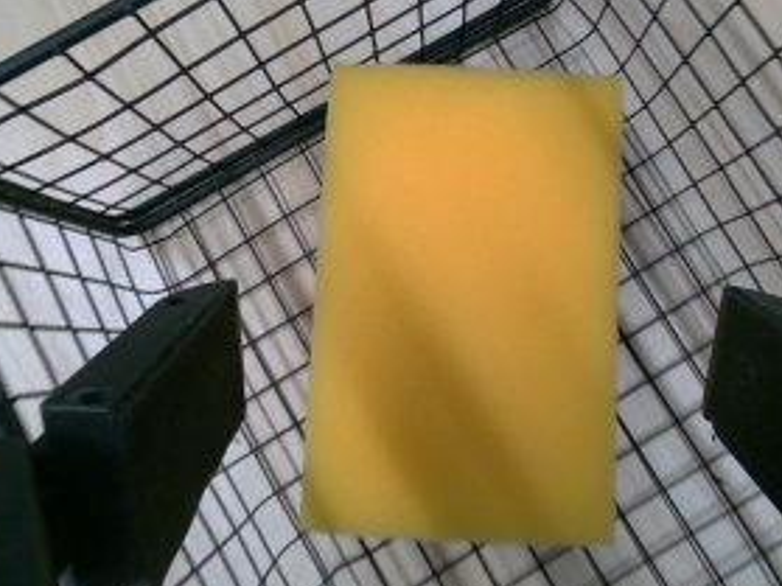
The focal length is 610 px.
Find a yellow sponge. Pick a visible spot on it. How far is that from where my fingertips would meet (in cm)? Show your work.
Where the fingertips would meet: at (462, 304), depth ≈ 11.2 cm
Yellow sponge: at (466, 335), depth ≈ 13.7 cm
Ahead = object depth - fingertip depth = 13.7 - 11.2 = 2.5 cm
Right of the fingertips ≈ 0.3 cm
Down from the fingertips ≈ 0.8 cm
Total distance = sqrt(ahead^2 + right^2 + down^2) = sqrt(2.5^2 + 0.3^2 + 0.8^2) = 2.6 cm
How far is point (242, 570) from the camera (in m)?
0.163
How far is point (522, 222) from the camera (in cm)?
13.9
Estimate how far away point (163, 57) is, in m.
0.181
